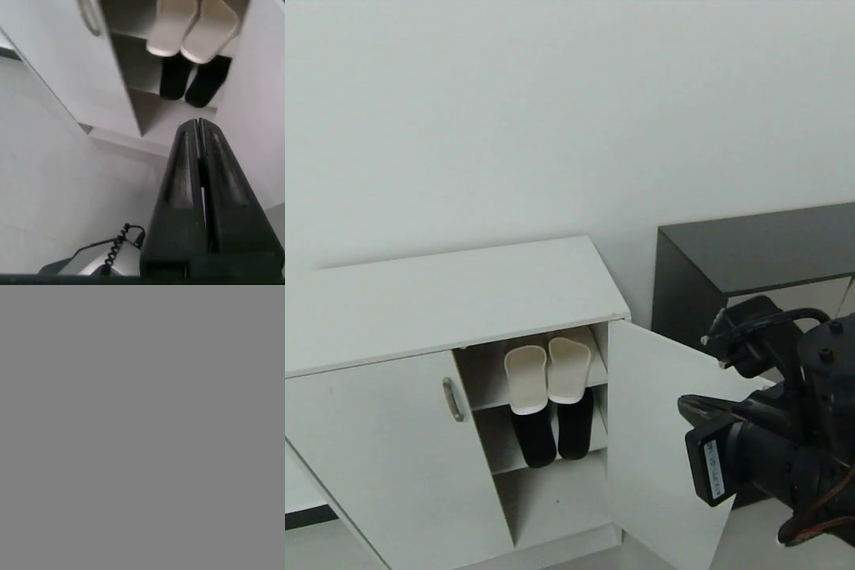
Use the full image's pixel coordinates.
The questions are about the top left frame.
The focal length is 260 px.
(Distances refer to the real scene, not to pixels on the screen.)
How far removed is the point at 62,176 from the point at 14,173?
0.21 metres

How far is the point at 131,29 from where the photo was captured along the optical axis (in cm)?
61.2

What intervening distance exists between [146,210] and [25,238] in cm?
50.6

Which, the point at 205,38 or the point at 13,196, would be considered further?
the point at 13,196

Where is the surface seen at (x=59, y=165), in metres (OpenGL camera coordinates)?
(-0.349, -0.099, -1.166)

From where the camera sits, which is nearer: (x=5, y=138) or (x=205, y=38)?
(x=205, y=38)

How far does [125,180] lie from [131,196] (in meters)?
0.07

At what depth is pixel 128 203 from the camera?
108.1 cm

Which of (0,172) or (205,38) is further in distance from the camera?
(0,172)

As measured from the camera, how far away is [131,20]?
62.4cm

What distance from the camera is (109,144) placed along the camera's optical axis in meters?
1.15

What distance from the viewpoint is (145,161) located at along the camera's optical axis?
3.611 feet

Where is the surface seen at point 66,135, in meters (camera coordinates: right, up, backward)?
(-0.333, 0.031, -1.199)

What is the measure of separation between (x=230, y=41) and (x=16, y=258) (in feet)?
3.69

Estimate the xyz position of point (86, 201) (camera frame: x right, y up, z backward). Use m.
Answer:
(-0.227, -0.243, -1.112)

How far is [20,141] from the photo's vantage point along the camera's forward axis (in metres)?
1.23

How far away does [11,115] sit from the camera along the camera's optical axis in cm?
127.5

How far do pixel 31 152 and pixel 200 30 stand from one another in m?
0.94

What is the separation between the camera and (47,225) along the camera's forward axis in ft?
3.67

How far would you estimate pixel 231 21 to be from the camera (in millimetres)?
525

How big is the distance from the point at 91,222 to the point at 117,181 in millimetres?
191
